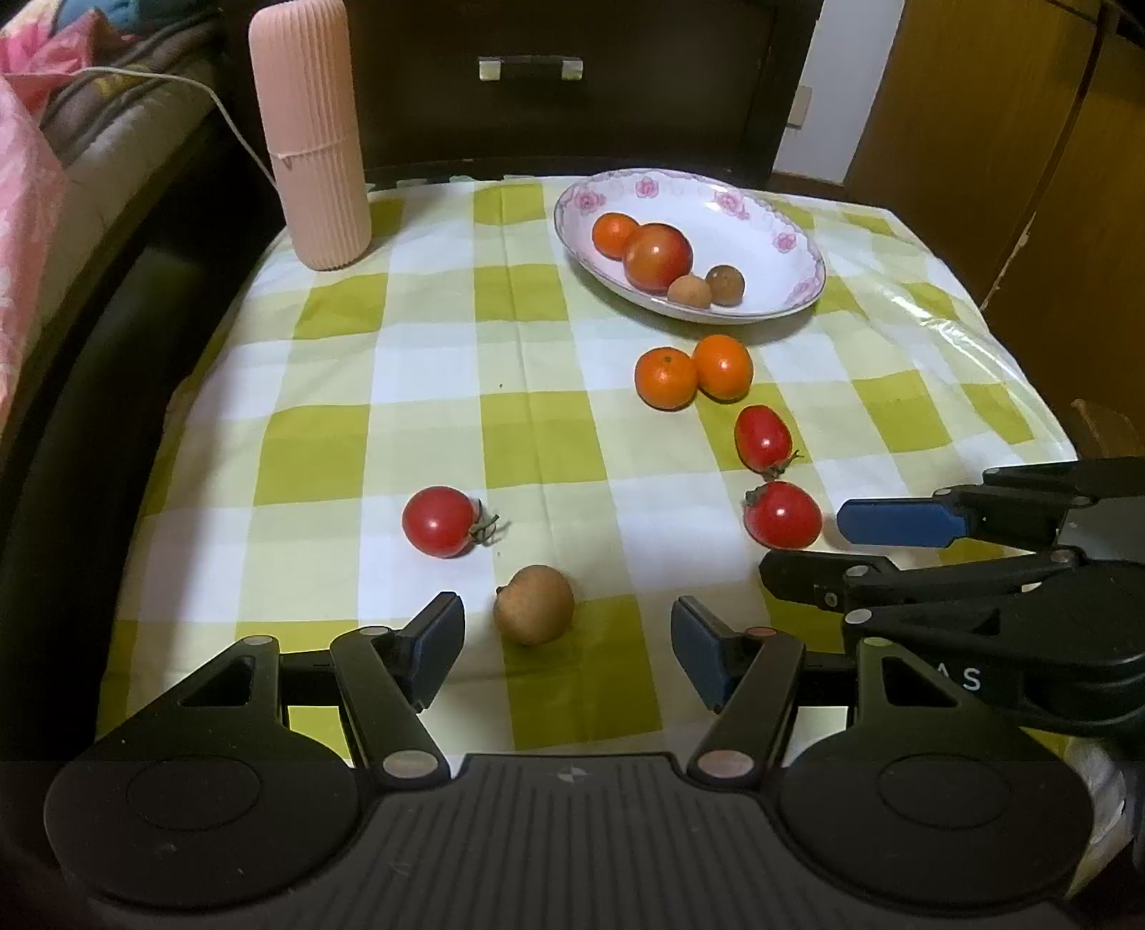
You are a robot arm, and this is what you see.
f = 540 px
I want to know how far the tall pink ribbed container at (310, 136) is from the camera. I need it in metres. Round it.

It's 0.23 metres away.

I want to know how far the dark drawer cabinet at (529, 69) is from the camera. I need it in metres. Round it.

It's 0.36 metres away.

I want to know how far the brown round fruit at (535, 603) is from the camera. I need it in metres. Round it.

It's 0.19 metres away.

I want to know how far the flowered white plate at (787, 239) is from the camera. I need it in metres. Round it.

It's 0.34 metres away.

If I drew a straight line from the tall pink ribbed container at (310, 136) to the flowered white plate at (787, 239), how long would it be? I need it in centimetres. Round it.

Looks like 33 centimetres.

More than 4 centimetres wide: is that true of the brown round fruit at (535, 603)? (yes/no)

no

